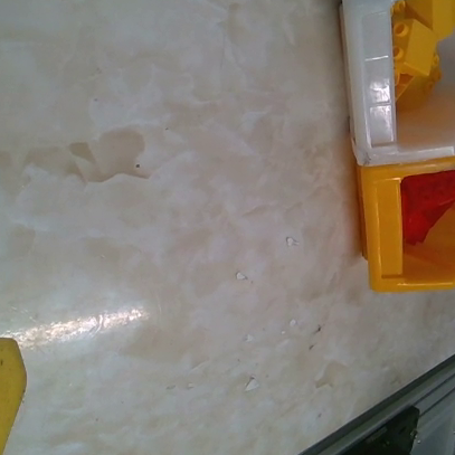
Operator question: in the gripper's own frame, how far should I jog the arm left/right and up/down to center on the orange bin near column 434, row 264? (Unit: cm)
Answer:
Move 16.8 cm to the right and 14.4 cm down.
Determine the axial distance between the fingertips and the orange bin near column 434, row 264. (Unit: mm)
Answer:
Approx. 254 mm.
